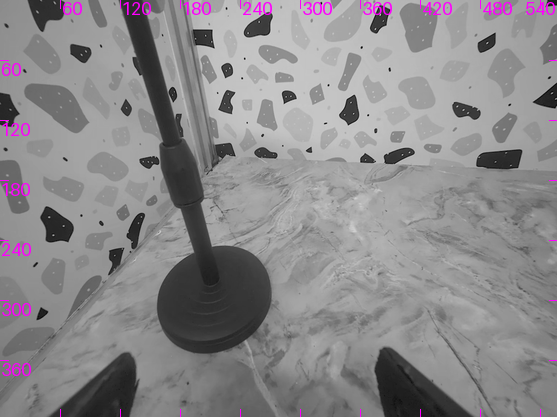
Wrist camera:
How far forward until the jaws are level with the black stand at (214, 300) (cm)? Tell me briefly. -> 11 centimetres from the fingertips.
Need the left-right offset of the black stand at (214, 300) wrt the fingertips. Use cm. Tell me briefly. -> 4 centimetres to the left.
